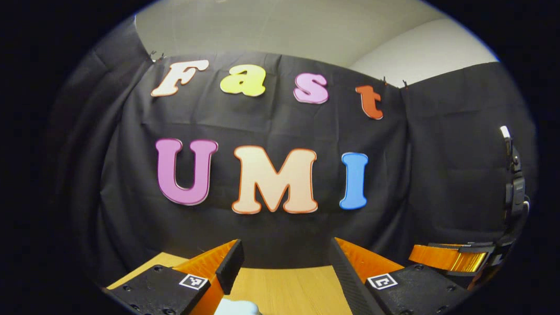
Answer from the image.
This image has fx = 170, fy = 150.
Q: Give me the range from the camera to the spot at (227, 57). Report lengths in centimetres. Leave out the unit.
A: 68.0
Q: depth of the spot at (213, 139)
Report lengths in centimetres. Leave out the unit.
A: 63.4
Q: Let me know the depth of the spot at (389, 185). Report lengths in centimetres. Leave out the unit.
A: 72.1
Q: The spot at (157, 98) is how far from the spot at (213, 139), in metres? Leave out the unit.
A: 0.417
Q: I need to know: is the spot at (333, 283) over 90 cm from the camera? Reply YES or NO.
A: NO
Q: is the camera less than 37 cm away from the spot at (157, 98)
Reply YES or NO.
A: NO
